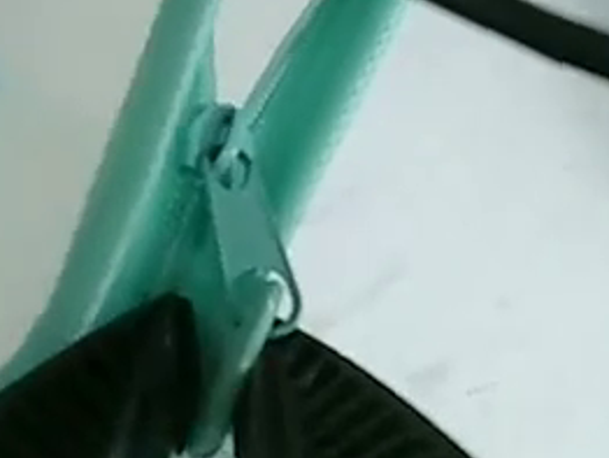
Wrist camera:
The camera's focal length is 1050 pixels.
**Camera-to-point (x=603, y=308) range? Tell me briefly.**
It's 0.411 metres away.

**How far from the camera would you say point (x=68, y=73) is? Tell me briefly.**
0.321 metres from the camera.

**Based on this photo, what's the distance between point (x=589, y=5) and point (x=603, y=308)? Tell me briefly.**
I get 0.120 metres.

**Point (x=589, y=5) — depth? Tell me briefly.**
0.422 metres, roughly.

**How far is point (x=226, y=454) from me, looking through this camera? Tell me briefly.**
Roughly 0.133 metres from the viewpoint.

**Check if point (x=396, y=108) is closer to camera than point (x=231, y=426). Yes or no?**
no

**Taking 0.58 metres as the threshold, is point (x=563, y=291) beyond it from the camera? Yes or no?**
no

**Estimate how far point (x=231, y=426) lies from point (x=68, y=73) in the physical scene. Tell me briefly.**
Close to 0.213 metres.

